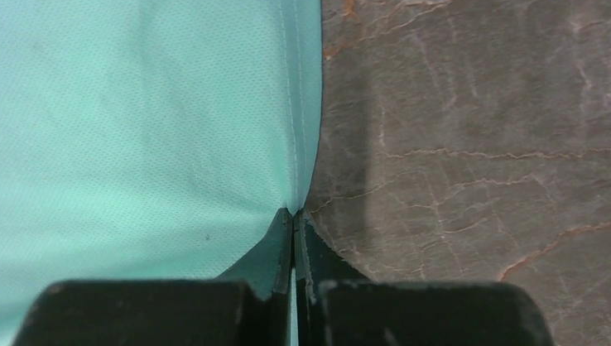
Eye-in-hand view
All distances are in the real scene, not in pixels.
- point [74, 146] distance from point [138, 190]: 3 cm
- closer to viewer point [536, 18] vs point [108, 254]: Point [536, 18]
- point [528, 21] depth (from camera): 13 cm
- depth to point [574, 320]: 16 cm
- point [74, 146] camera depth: 15 cm
